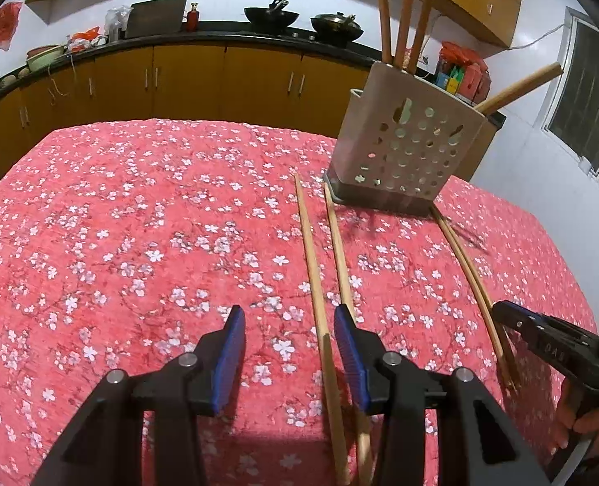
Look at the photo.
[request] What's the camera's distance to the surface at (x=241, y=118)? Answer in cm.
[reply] 121.6
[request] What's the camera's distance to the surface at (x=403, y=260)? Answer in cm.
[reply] 21.3
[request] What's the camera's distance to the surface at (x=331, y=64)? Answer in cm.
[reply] 105.5
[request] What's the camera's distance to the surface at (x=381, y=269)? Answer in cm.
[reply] 20.0
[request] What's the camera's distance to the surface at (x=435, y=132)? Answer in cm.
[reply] 19.7
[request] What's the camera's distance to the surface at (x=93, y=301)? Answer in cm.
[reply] 12.0
